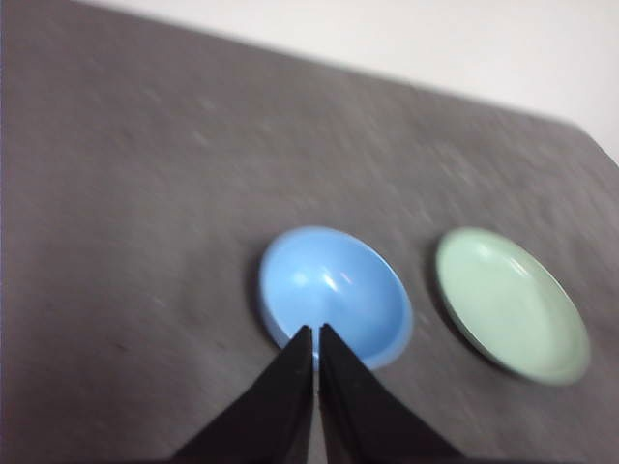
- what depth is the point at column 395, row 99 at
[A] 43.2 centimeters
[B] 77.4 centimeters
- B
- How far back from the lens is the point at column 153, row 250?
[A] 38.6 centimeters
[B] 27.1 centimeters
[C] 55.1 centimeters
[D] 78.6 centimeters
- A
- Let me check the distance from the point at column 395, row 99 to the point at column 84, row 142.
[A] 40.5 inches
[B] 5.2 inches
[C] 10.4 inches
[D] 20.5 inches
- D
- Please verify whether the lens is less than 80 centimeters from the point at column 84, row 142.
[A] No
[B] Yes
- B
